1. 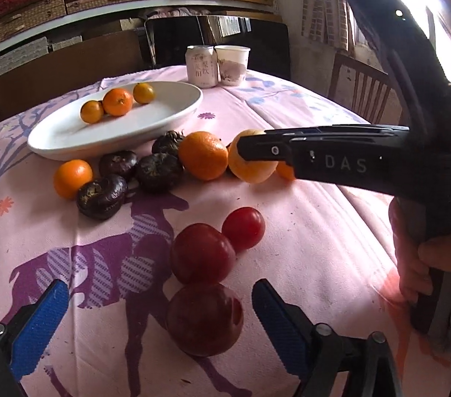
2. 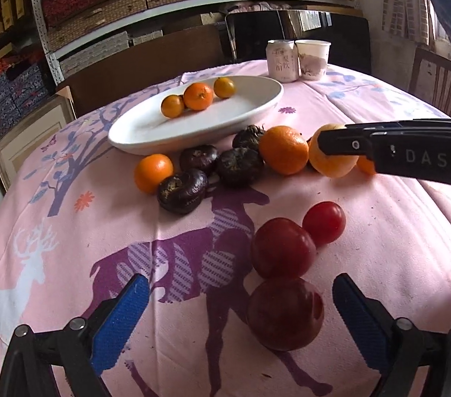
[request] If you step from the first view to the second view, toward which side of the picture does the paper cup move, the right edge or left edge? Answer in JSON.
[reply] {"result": "right edge"}
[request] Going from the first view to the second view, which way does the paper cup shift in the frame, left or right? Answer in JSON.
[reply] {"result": "right"}
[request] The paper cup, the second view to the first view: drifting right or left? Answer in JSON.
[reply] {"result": "left"}
